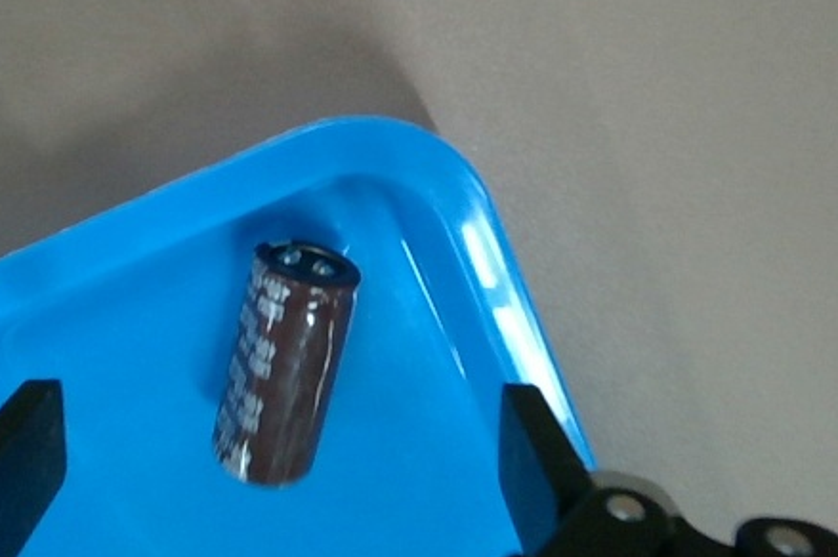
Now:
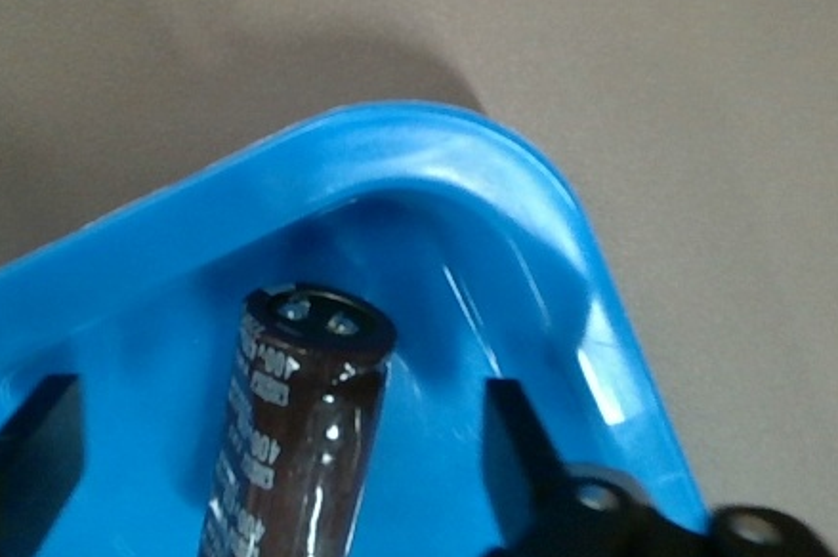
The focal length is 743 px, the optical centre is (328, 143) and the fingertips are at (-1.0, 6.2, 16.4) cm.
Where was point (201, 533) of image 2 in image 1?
[216, 414]
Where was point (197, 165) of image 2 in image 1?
[214, 157]
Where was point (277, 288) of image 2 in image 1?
[278, 243]
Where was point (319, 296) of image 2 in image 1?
[307, 250]
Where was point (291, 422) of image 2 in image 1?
[284, 332]
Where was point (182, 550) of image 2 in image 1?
[200, 428]
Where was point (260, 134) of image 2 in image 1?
[265, 135]
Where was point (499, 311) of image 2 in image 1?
[432, 262]
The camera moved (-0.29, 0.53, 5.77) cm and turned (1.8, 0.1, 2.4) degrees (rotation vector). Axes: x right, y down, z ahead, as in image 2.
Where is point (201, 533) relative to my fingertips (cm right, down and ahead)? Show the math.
In image 1: (216, 414)
Lens distortion: small
Corrected for the turn = (216, 414) rotated by (-1.8, -0.1, -2.4) degrees = (225, 445)
Shift in y = 445 - 533 = -88 px
Pixels from centre = 445 - 143 = 302 px
Depth = (focal length * move down - pixels from centre * move ahead) / shift = (743 * 0.53 - 302 * 5.77) / (-88) = (393.79 - 1742.54) / (-88) = -1348.75 / (-88) = 15.3 cm
Right of the camera = (x - centre x) * depth / focal length = (201 - 328) * 15.3 / 743 = -2.6 cm
Down from the camera = (y - centre y) * depth / focal length = (533 - 143) * 15.3 / 743 = 8.0 cm
From the fingertips = (right, down, depth) - fingertips = (-2.6, 8.0, 15.3) - (-1.0, 6.2, 16.4) = (-1.6, 1.8, -1.1) cm
Between the fingers? maybe
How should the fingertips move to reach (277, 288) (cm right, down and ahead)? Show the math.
In image 1: (278, 243)
Lens distortion: small, but the point shifts too little to triangulate reliably
Estimated depth ~ 14.7 cm
Right of the camera = (x - centre x) * depth / focal length = (277 - 328) * 14.7 / 743 = -1.0 cm
Down from the camera = (y - centre y) * depth / focal length = (288 - 143) * 14.7 / 743 = 2.9 cm
From the fingertips = (right, down, depth) - fingertips = (-1.0, 2.9, 14.7) - (-1.0, 6.2, 16.4) = (0.0, -3.3, -1.7) cm
Between the fingers? no
